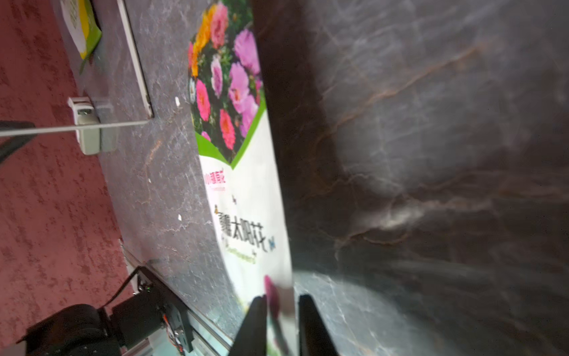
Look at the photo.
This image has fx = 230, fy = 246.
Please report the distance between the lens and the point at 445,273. ~79 millimetres
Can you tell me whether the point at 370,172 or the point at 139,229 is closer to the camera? The point at 370,172
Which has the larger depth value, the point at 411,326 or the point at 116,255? The point at 116,255
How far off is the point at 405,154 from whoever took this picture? ~79 millimetres
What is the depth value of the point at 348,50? ~84 millimetres
